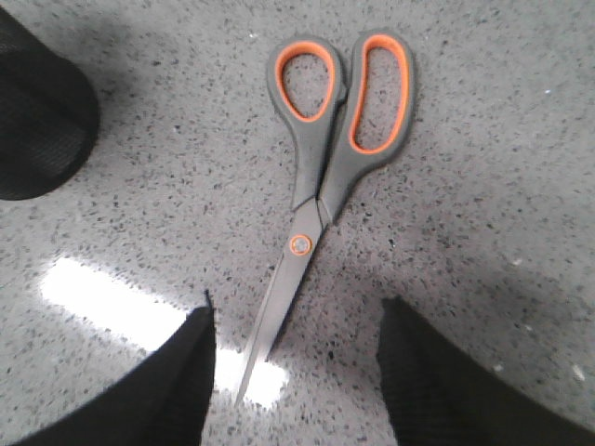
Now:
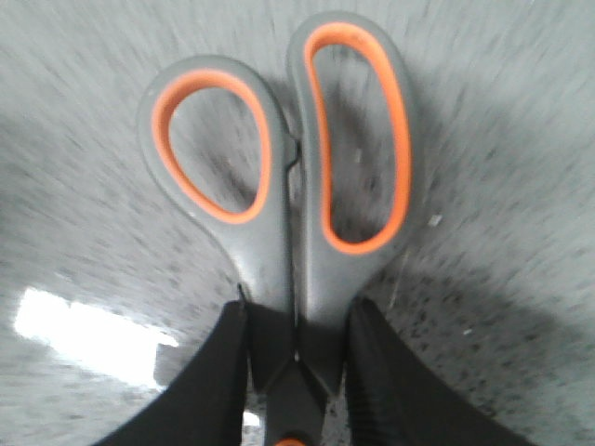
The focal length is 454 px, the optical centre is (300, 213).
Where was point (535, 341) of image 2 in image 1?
[480, 202]
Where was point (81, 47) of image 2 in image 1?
out of view
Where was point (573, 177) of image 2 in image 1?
[519, 97]
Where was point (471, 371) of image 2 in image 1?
[434, 217]
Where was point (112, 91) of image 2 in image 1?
[215, 15]
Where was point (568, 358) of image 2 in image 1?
[502, 215]
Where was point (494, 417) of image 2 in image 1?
[446, 248]
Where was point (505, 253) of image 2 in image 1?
[466, 143]
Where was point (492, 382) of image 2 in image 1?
[448, 225]
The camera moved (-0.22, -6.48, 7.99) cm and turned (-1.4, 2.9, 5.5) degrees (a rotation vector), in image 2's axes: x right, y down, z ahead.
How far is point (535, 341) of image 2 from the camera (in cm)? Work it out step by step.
In image 1: (480, 202)
Lens distortion: small
Corrected for the turn = (480, 202) rotated by (1.4, -2.9, -5.5) degrees = (452, 175)
Parallax in y = 175 - 341 = -166 px
Pixels from centre = 175 - 213 = -38 px
Depth = (focal length · move down - pixels from centre · move ahead) / parallax = (454 · (-6.48) - (-38) · 7.99) / (-166) = (-2941.92 - (-303.62)) / (-166) = -2638.3 / (-166) = 15.9 cm
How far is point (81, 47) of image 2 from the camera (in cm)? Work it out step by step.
In image 1: out of view, so can't triangulate
Depth ≈ 16.5 cm
